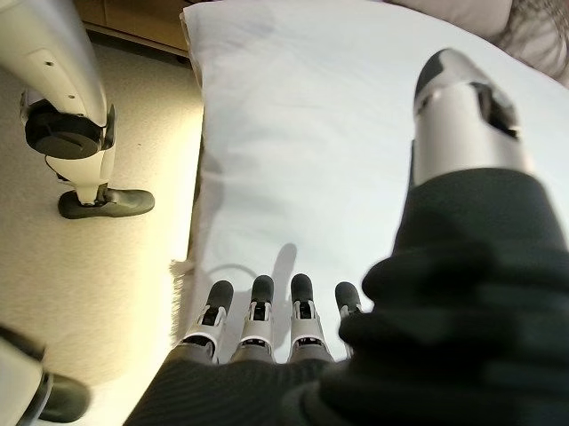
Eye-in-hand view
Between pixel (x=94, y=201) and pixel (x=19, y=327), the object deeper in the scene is pixel (x=94, y=201).
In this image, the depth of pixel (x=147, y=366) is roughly 51.7 centimetres.
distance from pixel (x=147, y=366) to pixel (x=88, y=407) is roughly 10.1 centimetres
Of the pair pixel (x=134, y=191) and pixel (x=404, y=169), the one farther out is pixel (x=134, y=191).
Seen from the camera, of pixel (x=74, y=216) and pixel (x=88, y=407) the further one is pixel (x=74, y=216).
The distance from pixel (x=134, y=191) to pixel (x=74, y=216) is 12.8 centimetres.
